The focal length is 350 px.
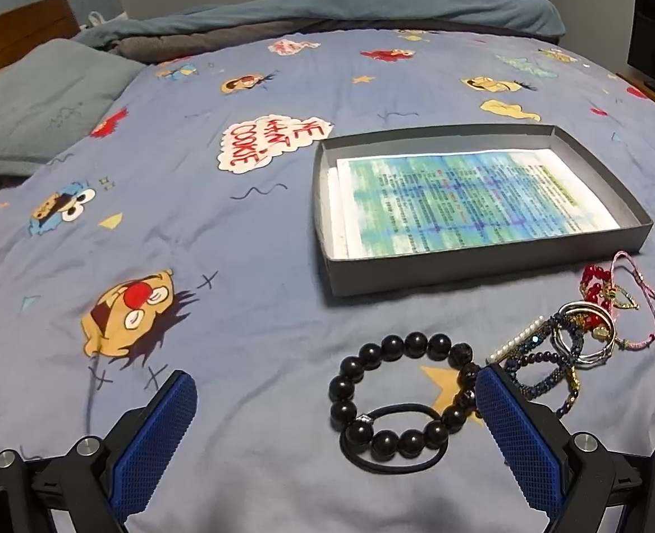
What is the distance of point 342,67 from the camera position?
0.65m

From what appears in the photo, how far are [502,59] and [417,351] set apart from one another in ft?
2.69

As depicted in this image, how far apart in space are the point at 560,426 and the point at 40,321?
38.0 cm

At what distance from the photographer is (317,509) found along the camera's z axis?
6.06 inches

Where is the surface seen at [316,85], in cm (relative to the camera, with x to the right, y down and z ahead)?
(-2.2, -33.1, 57.2)

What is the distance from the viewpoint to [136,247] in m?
0.31

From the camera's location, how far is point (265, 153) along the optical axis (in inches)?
15.90

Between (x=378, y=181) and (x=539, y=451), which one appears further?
(x=378, y=181)

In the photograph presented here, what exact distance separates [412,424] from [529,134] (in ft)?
1.17

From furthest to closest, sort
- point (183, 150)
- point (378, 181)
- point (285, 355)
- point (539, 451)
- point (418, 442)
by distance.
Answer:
point (183, 150) → point (378, 181) → point (285, 355) → point (418, 442) → point (539, 451)

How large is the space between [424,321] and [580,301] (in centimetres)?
12.4

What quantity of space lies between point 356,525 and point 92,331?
24.3cm

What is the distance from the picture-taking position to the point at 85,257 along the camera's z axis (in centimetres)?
31.1

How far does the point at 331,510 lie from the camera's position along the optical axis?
15.3 centimetres

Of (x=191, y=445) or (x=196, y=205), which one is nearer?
(x=191, y=445)

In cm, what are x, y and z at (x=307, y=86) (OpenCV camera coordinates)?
(-3.8, -32.8, 57.1)

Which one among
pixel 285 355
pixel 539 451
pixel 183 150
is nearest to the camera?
pixel 539 451

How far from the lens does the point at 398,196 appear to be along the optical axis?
32.1 centimetres

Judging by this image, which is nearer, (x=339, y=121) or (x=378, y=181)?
(x=378, y=181)

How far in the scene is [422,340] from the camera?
207 mm

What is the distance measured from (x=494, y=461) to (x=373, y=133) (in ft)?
1.06

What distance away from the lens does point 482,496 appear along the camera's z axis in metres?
0.15

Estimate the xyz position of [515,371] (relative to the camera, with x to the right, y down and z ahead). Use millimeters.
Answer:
(119, 66, 189)
